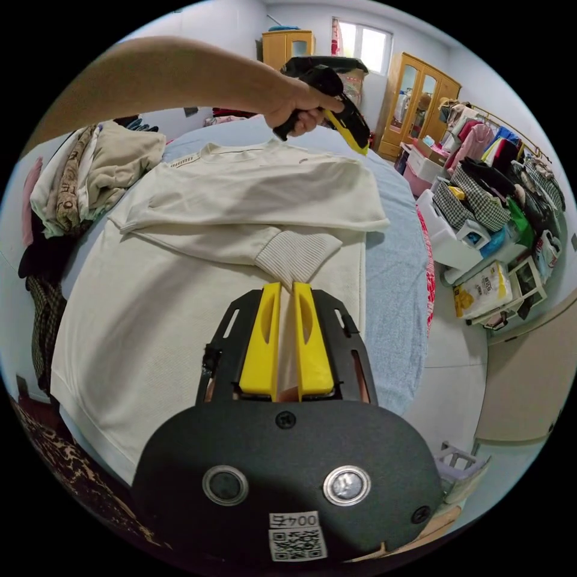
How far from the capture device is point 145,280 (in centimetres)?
19.1

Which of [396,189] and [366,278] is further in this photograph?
[396,189]

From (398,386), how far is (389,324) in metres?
0.070

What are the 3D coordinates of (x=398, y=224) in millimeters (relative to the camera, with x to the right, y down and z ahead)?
(183, -114, 232)

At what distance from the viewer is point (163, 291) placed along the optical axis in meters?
0.184

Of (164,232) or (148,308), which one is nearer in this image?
(148,308)

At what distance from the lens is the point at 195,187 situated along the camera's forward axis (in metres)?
0.272

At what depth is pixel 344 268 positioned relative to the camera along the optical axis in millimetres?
191

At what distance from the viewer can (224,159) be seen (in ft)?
1.074

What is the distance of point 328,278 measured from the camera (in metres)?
0.187

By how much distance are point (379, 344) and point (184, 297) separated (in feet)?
0.756

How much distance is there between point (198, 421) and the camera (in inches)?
1.65

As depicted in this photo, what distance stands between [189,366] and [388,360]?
0.695 feet

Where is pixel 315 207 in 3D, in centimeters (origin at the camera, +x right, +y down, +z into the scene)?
(4.0, -12.8, 23.2)

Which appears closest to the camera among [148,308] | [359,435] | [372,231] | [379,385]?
[359,435]

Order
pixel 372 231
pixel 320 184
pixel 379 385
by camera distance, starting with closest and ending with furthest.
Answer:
1. pixel 379 385
2. pixel 372 231
3. pixel 320 184

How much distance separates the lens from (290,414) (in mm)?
47

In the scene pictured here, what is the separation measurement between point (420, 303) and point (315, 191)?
0.236 m

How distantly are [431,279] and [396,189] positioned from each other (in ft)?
0.731

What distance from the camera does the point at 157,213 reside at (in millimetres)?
242

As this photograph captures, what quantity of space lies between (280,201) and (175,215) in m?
0.187

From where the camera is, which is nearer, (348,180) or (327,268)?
(327,268)

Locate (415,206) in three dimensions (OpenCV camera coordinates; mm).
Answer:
(256, -175, 257)
